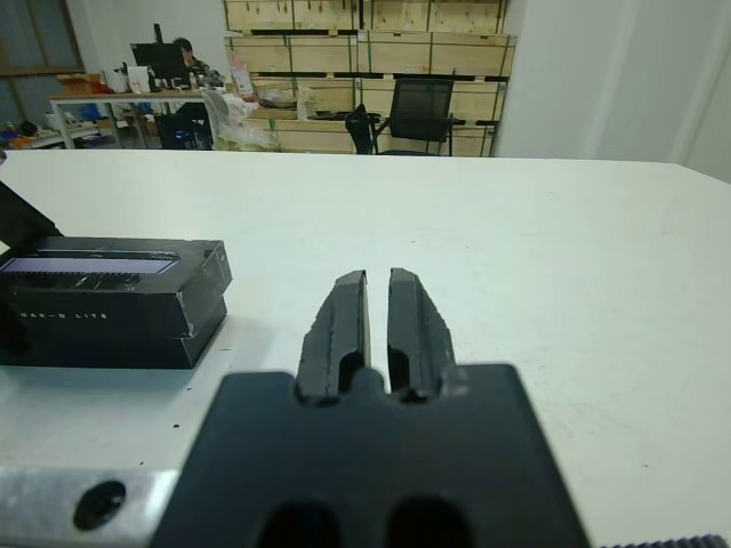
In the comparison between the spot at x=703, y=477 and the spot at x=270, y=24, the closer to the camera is the spot at x=703, y=477.
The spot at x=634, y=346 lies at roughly 192 mm from the camera.
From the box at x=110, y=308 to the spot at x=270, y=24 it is 3250 mm.
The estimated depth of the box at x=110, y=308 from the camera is 150 mm.
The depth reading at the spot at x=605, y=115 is 2242 mm.
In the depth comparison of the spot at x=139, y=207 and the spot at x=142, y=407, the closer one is the spot at x=142, y=407.
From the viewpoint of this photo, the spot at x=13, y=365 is 168 mm away.
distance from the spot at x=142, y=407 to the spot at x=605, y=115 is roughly 2926 mm
